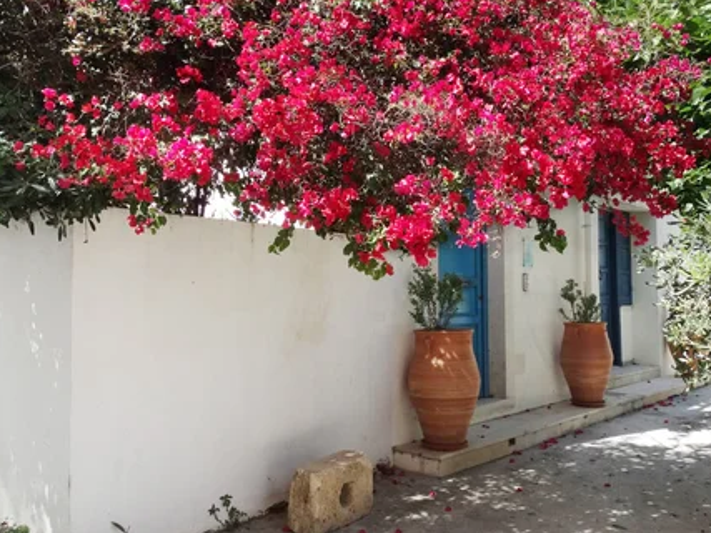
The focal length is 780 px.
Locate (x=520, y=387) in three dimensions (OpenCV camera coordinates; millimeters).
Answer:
(1669, 1220, 7890)

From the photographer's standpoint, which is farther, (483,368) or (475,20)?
(483,368)

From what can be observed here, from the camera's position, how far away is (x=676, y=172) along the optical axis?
4.39 meters

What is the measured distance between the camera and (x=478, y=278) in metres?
7.94

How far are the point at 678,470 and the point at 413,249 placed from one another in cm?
406

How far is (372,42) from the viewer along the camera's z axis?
400cm

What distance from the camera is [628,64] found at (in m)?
4.77

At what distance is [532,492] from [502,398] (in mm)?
2124

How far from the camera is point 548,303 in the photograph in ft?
27.6

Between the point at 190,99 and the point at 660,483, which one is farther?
the point at 660,483

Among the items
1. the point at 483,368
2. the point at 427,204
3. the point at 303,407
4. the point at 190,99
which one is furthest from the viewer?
the point at 483,368

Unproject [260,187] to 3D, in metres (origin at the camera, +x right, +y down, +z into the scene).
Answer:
(-0.47, -0.39, 3.84)

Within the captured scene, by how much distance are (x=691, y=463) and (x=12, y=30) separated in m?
5.97

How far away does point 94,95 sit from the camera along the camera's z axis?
13.6ft

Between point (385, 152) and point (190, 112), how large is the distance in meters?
1.21

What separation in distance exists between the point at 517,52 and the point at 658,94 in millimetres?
916

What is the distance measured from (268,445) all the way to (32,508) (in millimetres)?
1442

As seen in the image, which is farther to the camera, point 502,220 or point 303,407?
point 303,407

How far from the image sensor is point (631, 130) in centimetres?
440

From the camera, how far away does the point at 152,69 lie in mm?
4186

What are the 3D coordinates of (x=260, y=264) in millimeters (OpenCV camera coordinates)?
(-606, -17, 4959)

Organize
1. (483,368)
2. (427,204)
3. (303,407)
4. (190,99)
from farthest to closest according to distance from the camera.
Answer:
(483,368) → (303,407) → (190,99) → (427,204)

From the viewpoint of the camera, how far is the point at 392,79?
4.03 meters
